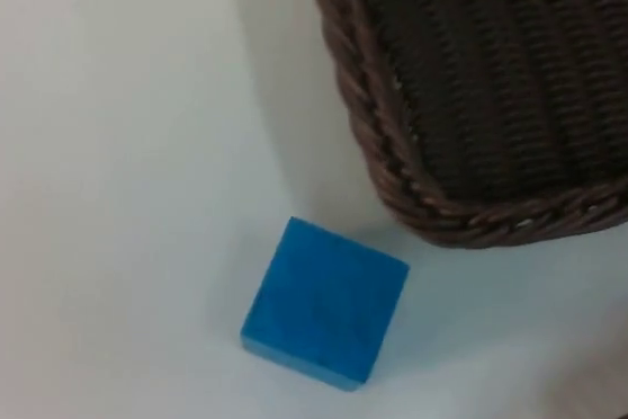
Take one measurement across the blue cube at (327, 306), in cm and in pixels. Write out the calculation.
True size ~ 4.9 cm
Edges: (263, 280), (385, 330)
Size in pixels = sqrt((385 - 263)**2 + (330 - 280)**2) = 132 px
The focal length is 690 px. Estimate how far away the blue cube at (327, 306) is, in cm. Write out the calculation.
Depth = focal length * true size / size in pixels = 690 * 4.9 / 132 = 25.6 cm
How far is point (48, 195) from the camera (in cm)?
30.2
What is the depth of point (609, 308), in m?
0.32
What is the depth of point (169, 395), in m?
0.29
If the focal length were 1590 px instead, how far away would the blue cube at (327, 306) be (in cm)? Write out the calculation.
Depth = focal length * true size / size in pixels = 1590 * 4.9 / 132 = 59.0 cm
